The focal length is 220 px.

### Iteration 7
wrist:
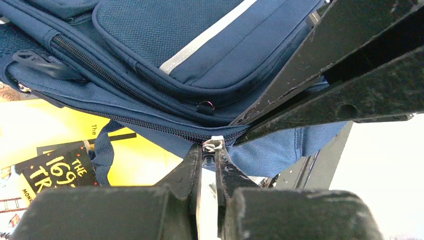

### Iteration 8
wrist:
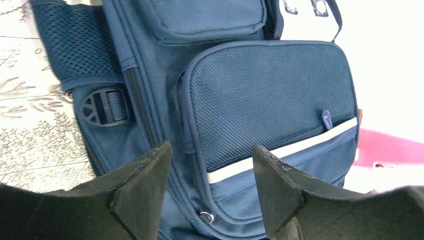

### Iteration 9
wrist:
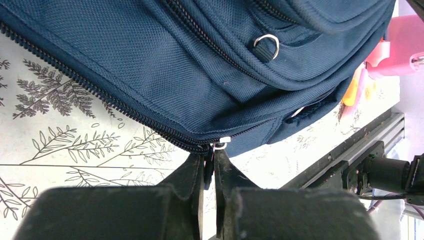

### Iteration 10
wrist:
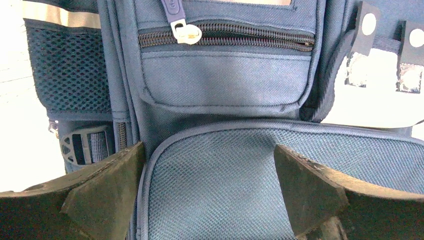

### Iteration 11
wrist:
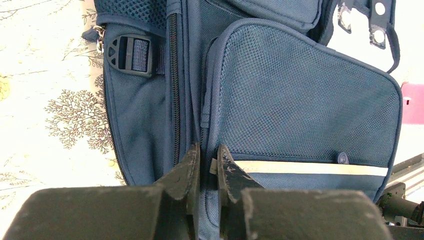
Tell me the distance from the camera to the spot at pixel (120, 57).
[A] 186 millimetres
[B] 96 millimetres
A
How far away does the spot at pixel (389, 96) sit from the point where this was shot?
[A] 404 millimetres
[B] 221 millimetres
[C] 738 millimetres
B
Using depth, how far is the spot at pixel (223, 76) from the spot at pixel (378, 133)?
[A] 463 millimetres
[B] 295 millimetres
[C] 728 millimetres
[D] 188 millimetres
D
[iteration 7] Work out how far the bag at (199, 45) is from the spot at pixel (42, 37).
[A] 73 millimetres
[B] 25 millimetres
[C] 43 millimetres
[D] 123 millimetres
D
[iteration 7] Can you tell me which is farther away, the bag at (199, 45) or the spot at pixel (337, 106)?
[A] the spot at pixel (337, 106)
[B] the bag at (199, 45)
B
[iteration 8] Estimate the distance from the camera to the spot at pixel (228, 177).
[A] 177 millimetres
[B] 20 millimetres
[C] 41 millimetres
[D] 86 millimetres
A
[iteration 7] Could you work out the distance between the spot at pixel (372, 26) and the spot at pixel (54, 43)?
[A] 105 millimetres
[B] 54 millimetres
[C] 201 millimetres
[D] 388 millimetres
C
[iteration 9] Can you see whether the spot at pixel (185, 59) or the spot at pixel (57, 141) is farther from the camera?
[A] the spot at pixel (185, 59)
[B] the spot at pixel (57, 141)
B
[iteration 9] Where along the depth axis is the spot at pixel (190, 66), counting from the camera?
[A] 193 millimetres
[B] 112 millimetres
B
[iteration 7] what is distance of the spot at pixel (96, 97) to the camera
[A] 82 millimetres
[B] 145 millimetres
B
